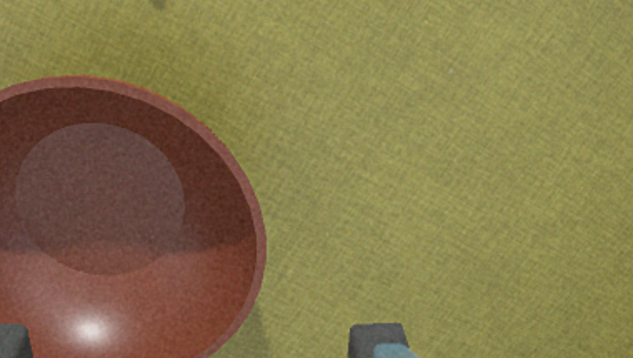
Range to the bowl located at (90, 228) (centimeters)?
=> Somewhere near 24.6 centimeters.
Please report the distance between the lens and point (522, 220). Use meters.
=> It's about 0.269 meters away.
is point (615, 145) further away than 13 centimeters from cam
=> Yes
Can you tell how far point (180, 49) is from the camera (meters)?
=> It's about 0.225 meters away.
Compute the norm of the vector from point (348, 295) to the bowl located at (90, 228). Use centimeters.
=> It's about 9.9 centimeters.
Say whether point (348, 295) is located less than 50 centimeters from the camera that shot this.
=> Yes
